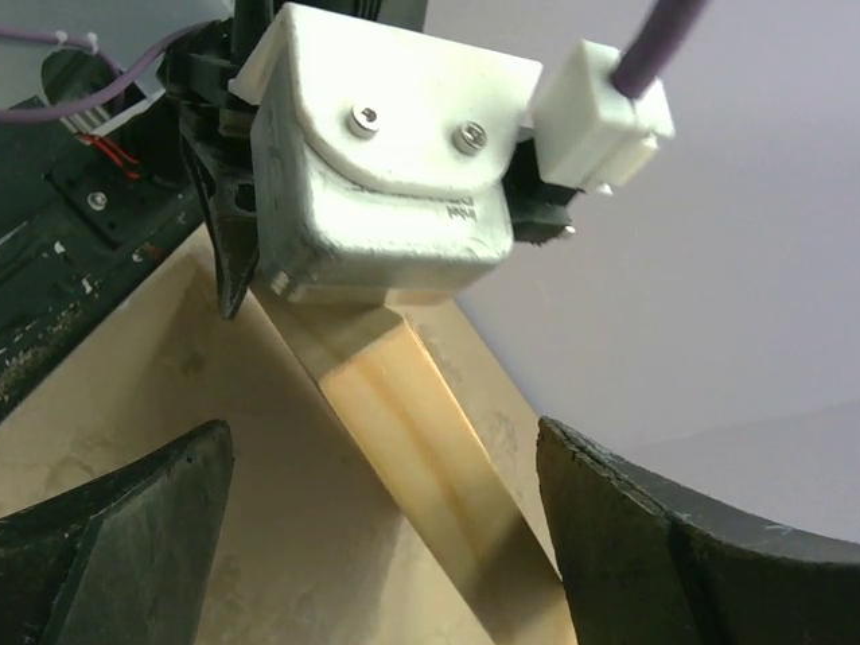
Am I, at my fingertips, closer than 2 cm to the wood strip near (x=358, y=349)? Write 1 for yes and 0 for no. 0
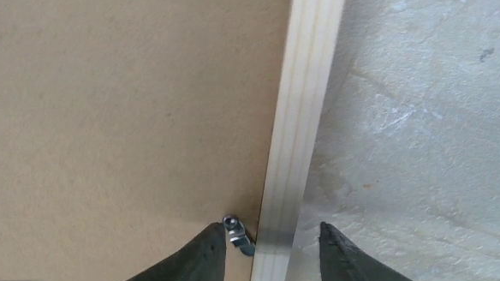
Am I, at my fingertips, closer than 5 cm to the wood strip near (x=269, y=276)? Write 1 for yes and 0 for no. 1
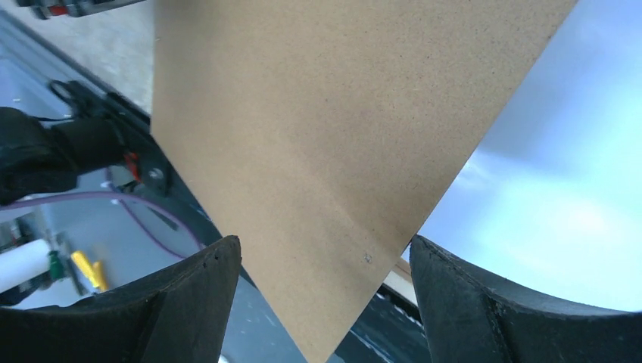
Am I, at my fingertips, closer than 10 cm to the brown board near (x=331, y=100)? Write 1 for yes and 0 for no. 1
